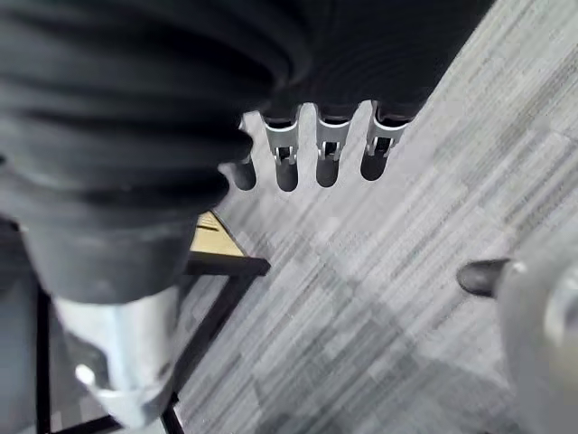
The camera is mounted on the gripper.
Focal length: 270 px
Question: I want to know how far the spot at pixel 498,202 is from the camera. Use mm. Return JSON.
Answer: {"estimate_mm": 508}

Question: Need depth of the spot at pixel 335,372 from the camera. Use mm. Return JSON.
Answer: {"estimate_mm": 632}

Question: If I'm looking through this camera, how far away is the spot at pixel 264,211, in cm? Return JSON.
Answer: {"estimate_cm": 85}

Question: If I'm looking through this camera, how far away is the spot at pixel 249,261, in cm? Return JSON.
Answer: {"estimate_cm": 77}

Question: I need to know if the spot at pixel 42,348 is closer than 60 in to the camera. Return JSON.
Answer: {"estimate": true}

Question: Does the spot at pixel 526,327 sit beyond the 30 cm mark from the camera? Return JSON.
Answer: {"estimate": false}

